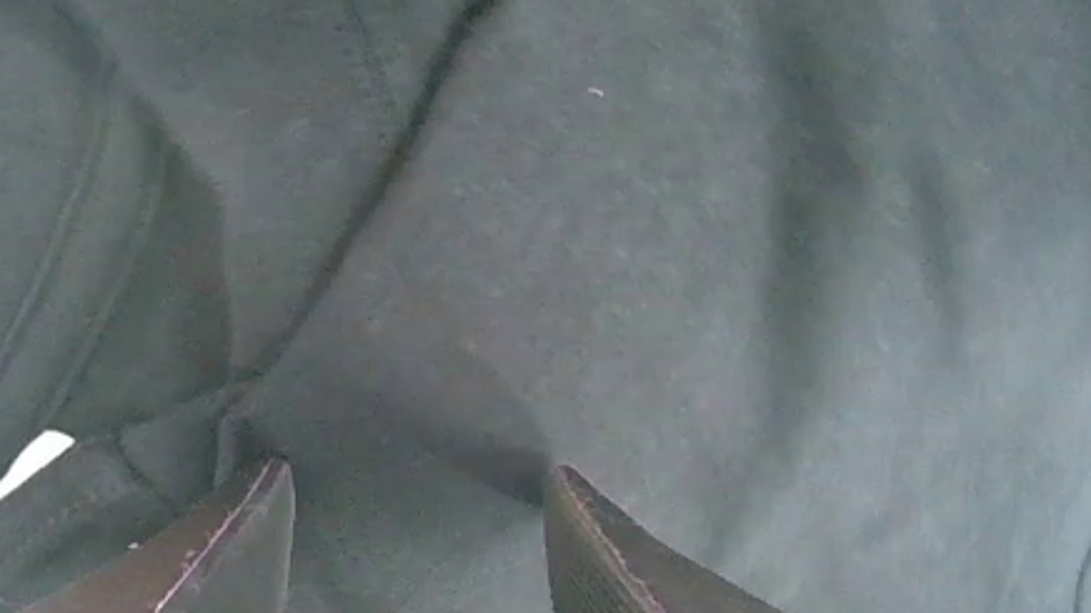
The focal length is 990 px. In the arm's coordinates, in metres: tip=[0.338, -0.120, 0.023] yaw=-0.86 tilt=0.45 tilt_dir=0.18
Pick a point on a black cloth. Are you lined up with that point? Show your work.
Black cloth: at (729, 133)
Where the gripper would land: (409, 485)
Error right in the image ≈ 0.049 m
Error up in the image ≈ 0.049 m
Image right, in the arm's axes = (cos(yaw), sin(yaw)) = (cos(-0.86), sin(-0.86)) = (0.652, -0.758)
Image up, in the arm's axes = (-sin(yaw), cos(yaw)) = (0.758, 0.652)
Move = error right * image right + error up * image up = 0.049 * (0.652, -0.758) + 0.049 * (0.758, 0.652) = (0.069, -0.005) m
Goal = tip + move = (0.338, -0.120) + (0.069, -0.005) = (0.407, -0.125) m
Distance to move = sqrt(0.069^2 + (-0.005)^2) = 0.069 m
Lined up (within 0.02 m)? 0.069 >= 0.02, so no
